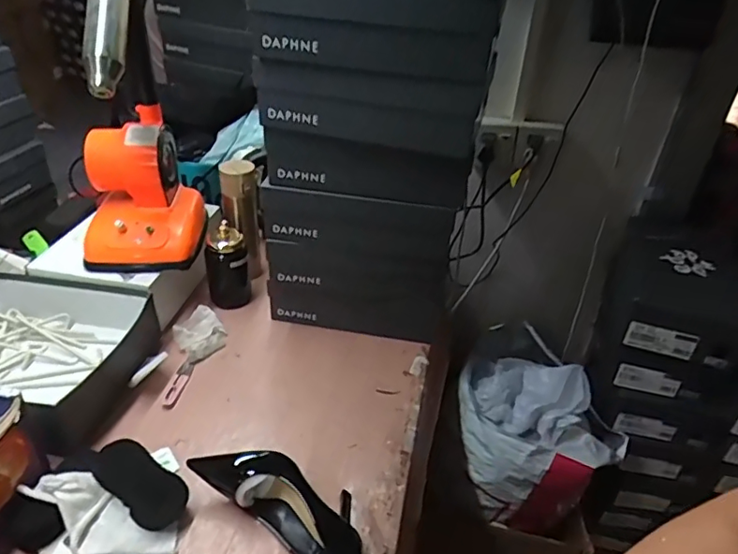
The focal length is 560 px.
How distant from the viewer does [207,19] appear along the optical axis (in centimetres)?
128.9

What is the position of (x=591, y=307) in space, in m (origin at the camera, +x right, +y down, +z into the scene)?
(0.541, 0.074, 1.359)

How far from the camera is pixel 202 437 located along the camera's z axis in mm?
813

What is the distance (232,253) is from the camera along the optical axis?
3.265 feet

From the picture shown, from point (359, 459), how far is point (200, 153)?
0.776 metres

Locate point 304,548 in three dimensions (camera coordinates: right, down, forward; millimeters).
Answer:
(-77, 329, 675)

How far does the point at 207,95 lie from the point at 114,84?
1.853ft

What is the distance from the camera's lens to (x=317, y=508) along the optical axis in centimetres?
68.2

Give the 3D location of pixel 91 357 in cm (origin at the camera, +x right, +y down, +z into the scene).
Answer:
(-45.3, 13.0, 91.1)

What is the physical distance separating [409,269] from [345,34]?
0.392 metres

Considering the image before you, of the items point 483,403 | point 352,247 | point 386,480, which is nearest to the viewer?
point 386,480

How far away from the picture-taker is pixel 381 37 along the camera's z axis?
2.170ft

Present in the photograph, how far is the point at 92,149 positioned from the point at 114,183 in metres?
0.064

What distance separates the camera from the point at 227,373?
2.978 feet

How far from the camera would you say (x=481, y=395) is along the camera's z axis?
39.88 inches

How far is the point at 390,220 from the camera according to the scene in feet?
2.814

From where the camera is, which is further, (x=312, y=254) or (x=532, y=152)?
(x=532, y=152)

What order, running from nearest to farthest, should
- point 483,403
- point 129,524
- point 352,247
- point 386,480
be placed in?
point 129,524, point 386,480, point 352,247, point 483,403

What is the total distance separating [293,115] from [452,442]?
2.119 ft

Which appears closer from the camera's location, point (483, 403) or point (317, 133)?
point (317, 133)

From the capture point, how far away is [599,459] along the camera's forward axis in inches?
36.79

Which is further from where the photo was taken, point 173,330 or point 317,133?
point 173,330

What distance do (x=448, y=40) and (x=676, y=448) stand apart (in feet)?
2.674
